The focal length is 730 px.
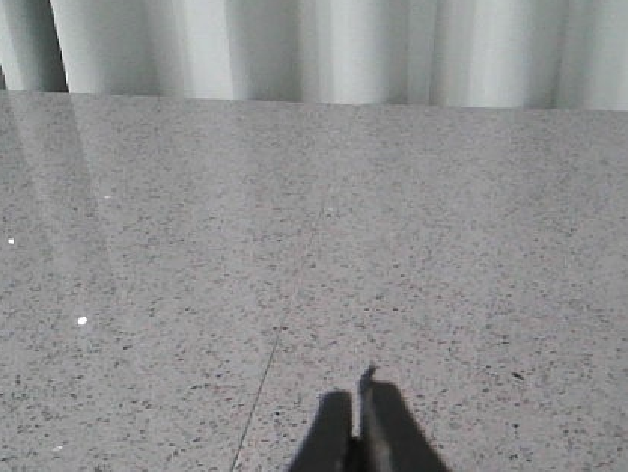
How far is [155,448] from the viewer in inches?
12.88

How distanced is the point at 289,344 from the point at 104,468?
10.7cm

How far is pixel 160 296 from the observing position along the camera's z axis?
1.407 feet

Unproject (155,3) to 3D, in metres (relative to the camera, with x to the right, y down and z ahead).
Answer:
(-0.141, -0.208, 0.676)

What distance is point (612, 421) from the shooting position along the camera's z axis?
32.2 cm

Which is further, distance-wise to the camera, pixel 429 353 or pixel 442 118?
pixel 442 118

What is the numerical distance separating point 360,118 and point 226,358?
0.34 metres

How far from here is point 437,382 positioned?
35.1 centimetres

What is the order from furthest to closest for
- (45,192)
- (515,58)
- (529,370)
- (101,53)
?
(101,53) → (515,58) → (45,192) → (529,370)

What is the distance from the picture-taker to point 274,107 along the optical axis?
690mm

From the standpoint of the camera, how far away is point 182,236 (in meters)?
0.49

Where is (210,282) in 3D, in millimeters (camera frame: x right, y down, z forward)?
(-61, 28, 439)

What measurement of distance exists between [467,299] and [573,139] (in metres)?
0.25

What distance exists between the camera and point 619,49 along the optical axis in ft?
2.09

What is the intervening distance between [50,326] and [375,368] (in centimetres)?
18.0

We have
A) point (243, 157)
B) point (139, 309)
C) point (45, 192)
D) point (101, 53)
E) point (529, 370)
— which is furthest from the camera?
point (101, 53)

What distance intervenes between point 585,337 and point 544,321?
0.02 metres

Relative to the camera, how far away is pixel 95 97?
2.405ft

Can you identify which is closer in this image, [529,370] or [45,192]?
[529,370]

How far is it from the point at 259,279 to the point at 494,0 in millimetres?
345

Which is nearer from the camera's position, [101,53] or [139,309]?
[139,309]

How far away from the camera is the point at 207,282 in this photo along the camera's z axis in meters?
0.44

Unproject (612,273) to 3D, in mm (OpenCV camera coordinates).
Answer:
(174, 22, 422)
